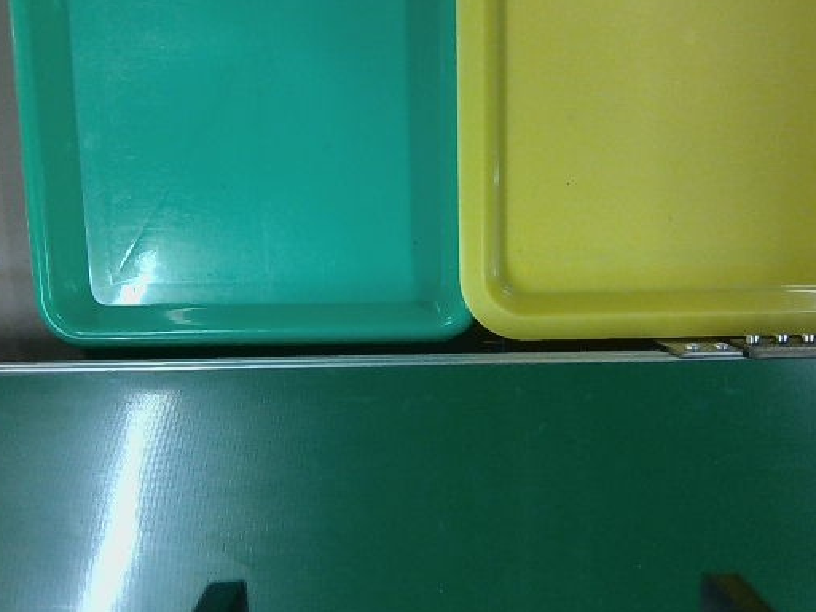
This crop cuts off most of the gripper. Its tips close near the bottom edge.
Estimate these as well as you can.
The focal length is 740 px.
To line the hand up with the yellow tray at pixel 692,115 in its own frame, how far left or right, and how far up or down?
In the gripper's frame, pointing the fingers straight at the yellow tray at pixel 692,115 calls for a shift of 14.5 cm right and 14.8 cm up.
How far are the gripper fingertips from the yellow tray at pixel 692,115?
That's about 34.9 cm.
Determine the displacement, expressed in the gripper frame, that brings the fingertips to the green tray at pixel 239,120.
11.3 cm left, 14.6 cm up and 28.2 cm forward, relative to the hand.
